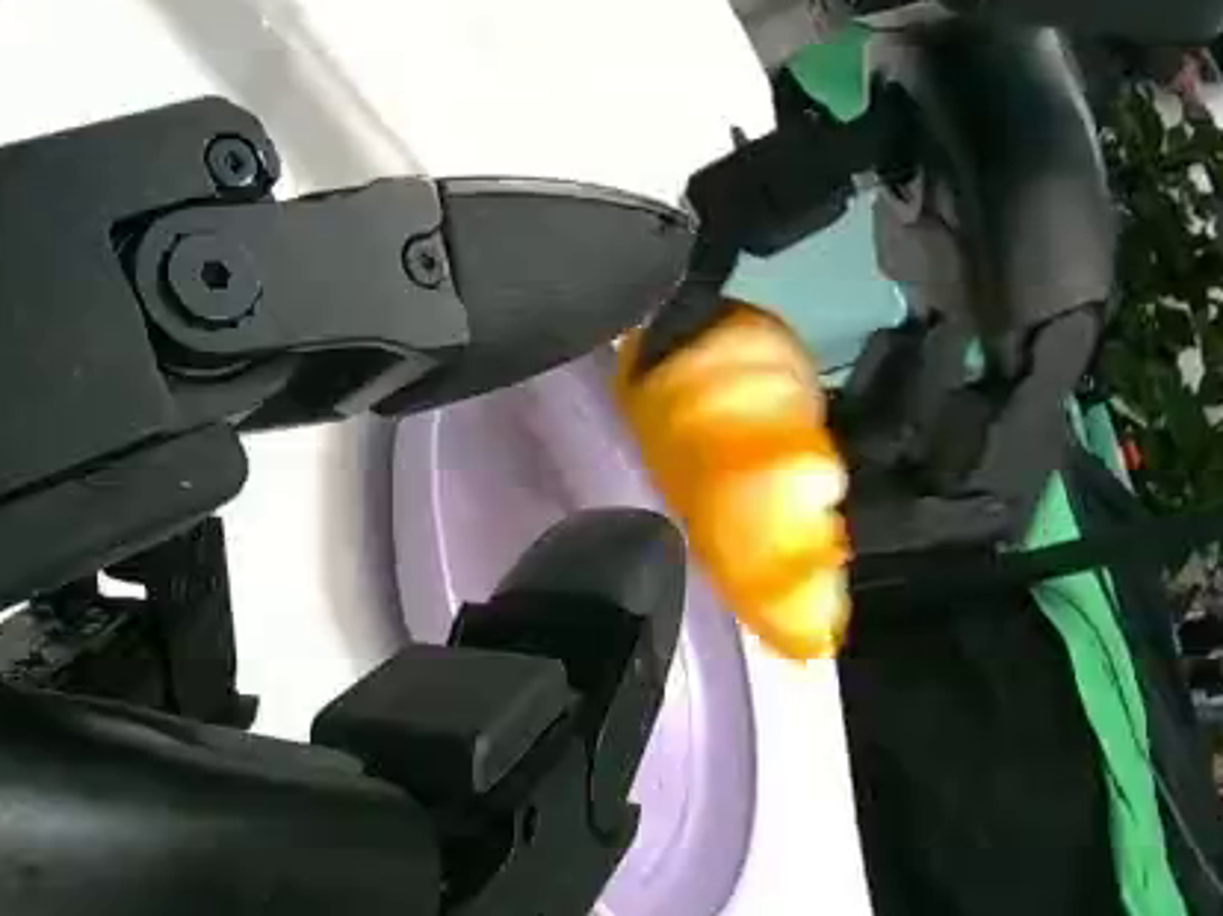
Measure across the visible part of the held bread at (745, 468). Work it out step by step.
Real size ≈ 7.9 cm
Opposite edges: (696, 331), (814, 656)
Size in pixels = √((814 − 696)² + (656 − 331)²) = 346 px
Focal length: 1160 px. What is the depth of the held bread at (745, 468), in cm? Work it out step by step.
Distance from the camera = focal length × real size ÷ size in pixels = 1160 × 7.9 ÷ 346 = 26.5 cm
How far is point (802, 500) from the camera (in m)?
0.258
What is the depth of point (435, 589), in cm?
25.3
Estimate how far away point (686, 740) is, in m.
0.370
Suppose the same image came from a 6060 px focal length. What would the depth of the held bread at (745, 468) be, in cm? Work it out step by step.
Distance from the camera = focal length × real size ÷ size in pixels = 6060 × 7.9 ÷ 346 = 138.4 cm
